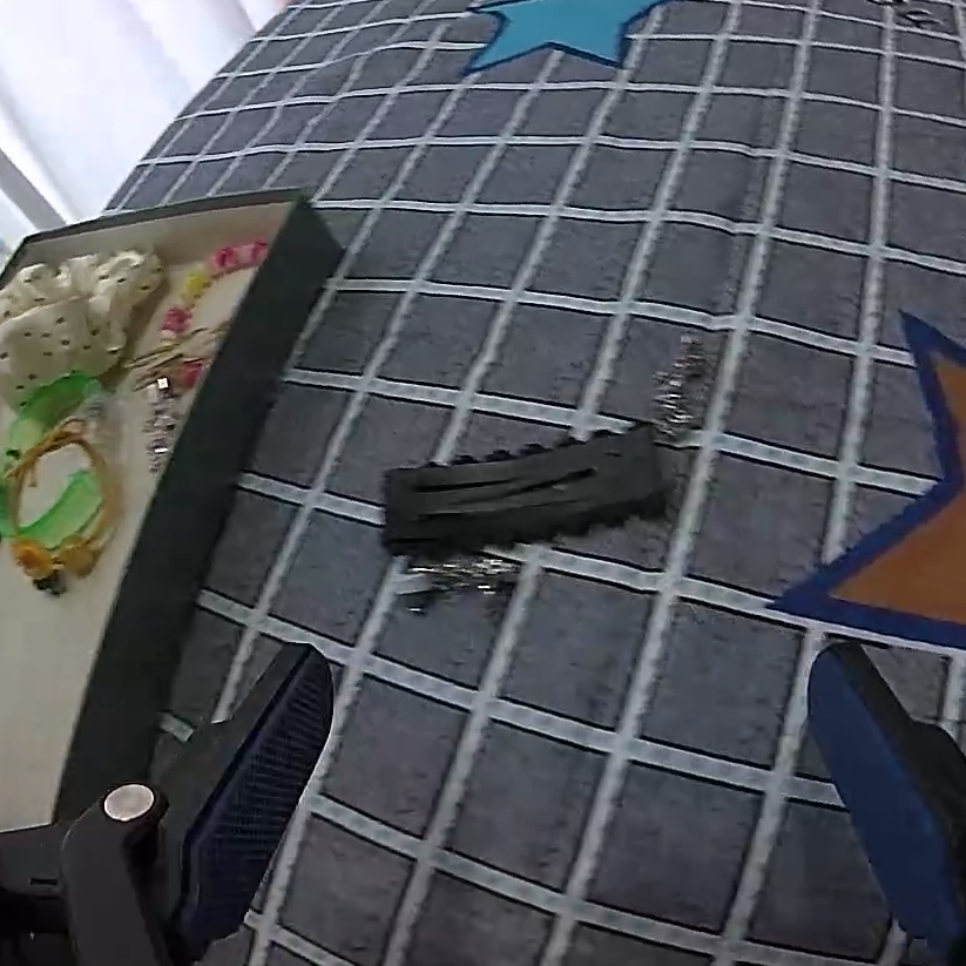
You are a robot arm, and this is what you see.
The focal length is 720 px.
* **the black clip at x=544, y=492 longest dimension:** 7.9 cm
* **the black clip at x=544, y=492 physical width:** 2.5 cm
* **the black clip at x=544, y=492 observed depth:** 20.0 cm
